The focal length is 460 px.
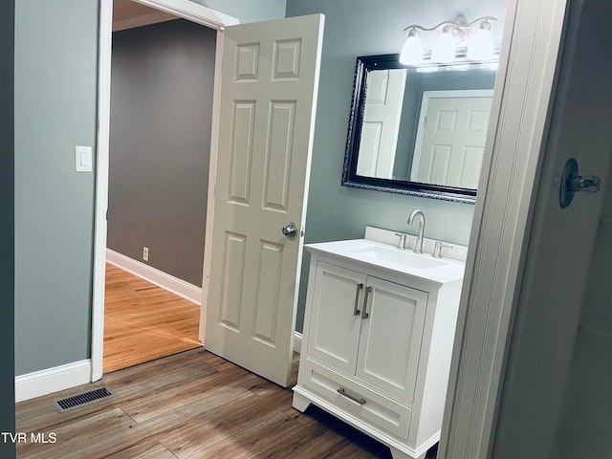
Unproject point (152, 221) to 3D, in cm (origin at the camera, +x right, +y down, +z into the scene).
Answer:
(-141, -7, 417)

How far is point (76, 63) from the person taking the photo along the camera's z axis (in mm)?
2156

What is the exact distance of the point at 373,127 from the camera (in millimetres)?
2596

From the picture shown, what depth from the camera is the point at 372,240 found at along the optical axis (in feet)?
8.55

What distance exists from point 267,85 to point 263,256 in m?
0.95

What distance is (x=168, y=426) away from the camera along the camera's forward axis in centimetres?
213

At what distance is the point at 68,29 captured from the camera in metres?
2.10

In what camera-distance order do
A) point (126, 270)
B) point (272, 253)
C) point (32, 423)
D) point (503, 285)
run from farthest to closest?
1. point (126, 270)
2. point (272, 253)
3. point (32, 423)
4. point (503, 285)

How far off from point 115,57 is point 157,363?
10.4ft

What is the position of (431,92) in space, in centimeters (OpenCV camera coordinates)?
(64, -70, 233)

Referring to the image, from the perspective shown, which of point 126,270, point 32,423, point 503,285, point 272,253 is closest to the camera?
point 503,285

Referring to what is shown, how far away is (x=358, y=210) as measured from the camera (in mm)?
2703

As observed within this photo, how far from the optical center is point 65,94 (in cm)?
214

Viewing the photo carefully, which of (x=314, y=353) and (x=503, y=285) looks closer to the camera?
(x=503, y=285)

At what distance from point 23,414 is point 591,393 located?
230 centimetres

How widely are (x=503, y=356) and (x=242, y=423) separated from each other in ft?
5.51

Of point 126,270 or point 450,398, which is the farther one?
point 126,270

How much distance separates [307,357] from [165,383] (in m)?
0.83

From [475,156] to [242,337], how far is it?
1.67 m

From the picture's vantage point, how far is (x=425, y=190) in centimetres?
237

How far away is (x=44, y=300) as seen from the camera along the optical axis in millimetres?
2234

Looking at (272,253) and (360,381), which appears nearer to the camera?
(360,381)

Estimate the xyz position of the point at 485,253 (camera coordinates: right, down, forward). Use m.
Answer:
(0.33, 0.04, 0.84)
